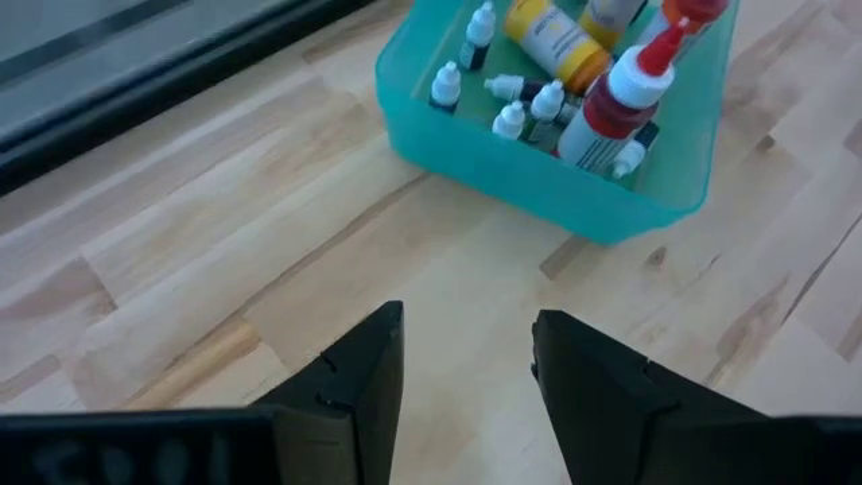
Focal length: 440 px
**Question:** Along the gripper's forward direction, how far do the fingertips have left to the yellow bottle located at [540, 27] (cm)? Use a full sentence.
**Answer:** Looking down the gripper's axis, the fingertips are behind the yellow bottle located at [540, 27] by 24.0 cm.

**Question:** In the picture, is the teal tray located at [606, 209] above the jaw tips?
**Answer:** Yes.

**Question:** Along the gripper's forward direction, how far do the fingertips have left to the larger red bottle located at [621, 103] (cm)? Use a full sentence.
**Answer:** Looking down the gripper's axis, the fingertips are behind the larger red bottle located at [621, 103] by 13.3 cm.

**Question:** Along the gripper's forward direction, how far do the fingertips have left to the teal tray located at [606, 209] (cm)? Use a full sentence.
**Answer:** Looking down the gripper's axis, the fingertips are behind the teal tray located at [606, 209] by 13.4 cm.

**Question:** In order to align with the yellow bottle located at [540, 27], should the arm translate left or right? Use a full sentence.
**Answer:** To bring the tool in line with the yellow bottle located at [540, 27], nudge it right.

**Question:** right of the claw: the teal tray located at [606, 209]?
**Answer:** Yes

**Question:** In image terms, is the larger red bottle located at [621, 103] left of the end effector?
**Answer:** No

